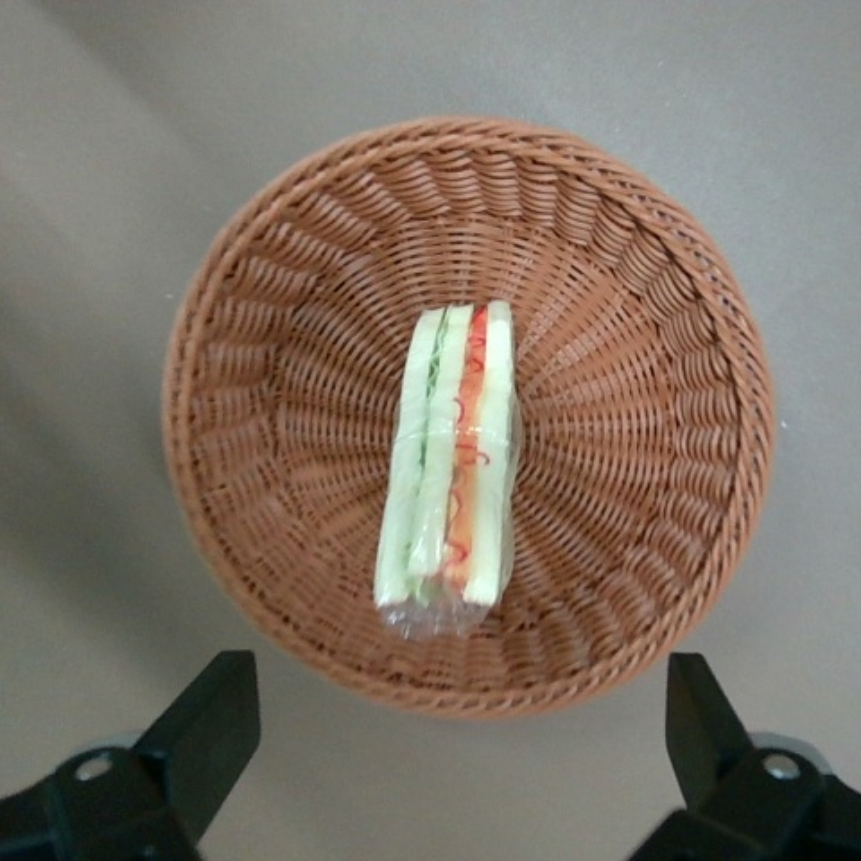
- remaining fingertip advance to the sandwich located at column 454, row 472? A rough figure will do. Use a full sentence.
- The along-axis distance from the fingertips to the sandwich located at column 454, row 472 works out to 5 in.
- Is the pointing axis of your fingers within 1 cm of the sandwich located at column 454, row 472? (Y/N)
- N.
